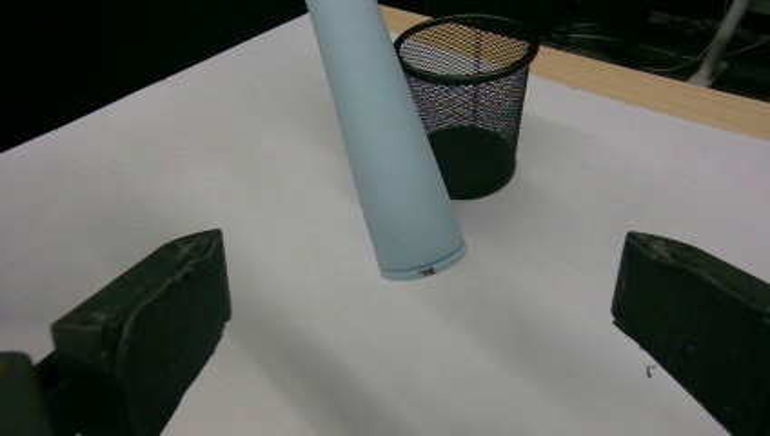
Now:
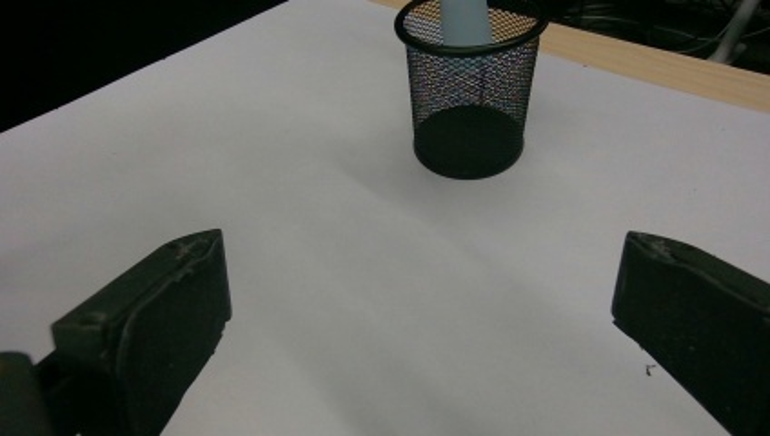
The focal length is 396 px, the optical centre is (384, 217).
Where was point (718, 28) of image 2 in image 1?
[700, 47]
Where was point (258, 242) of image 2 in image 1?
[259, 261]
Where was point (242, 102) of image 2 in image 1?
[241, 123]
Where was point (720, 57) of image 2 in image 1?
[703, 75]
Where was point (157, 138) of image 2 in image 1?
[157, 159]
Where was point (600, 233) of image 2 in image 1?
[590, 251]
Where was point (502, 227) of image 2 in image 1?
[496, 246]
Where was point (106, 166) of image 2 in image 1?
[107, 186]
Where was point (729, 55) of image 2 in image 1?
[711, 73]
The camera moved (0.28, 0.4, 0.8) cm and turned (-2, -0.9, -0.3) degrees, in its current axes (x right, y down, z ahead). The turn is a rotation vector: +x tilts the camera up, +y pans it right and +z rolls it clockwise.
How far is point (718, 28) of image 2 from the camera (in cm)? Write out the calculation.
In image 1: (700, 47)
Lens distortion: small
Corrected for the turn = (700, 47) rotated by (2, 0.9, 0.3) degrees = (716, 30)
Shift in x = 716 - 718 = -2 px, too small to triangulate
Depth ≈ 139.6 cm
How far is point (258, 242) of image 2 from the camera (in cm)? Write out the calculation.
In image 1: (259, 261)
Lens distortion: small
Corrected for the turn = (259, 261) rotated by (2, 0.9, 0.3) degrees = (266, 246)
Shift in x = 266 - 258 = 8 px, too small to triangulate
Depth ≈ 26.7 cm
